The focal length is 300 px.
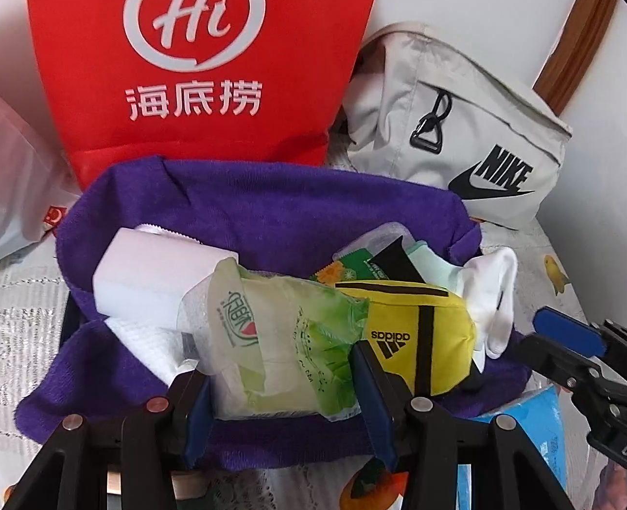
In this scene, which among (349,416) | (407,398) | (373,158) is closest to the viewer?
(407,398)

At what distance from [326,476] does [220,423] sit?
0.076 meters

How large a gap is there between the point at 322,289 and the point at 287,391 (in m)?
0.046

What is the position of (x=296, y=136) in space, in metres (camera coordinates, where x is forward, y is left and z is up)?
(0.226, 0.012, 0.095)

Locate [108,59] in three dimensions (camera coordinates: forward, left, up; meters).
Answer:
(0.126, 0.126, 0.129)

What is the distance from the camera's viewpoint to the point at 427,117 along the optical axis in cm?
24.6

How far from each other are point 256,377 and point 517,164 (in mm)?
345

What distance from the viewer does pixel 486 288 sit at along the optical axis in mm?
185

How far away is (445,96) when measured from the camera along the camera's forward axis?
23.6 cm

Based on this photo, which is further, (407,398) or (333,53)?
(333,53)

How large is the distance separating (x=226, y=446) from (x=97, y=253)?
15.0 cm

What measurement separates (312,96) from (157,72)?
0.110 meters

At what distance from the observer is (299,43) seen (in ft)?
0.523

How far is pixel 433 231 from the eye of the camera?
0.279 meters

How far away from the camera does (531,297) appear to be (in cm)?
29.5

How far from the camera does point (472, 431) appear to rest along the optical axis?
0.225 feet

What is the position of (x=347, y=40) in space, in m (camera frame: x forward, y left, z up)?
(0.165, -0.027, 0.146)

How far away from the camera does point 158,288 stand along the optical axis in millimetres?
144

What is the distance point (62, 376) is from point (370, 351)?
0.156 meters

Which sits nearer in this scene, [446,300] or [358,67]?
[446,300]

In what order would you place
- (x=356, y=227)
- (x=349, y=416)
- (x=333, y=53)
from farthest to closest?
(x=356, y=227) > (x=333, y=53) > (x=349, y=416)

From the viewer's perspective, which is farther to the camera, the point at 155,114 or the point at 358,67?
the point at 358,67

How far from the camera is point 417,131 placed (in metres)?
0.254
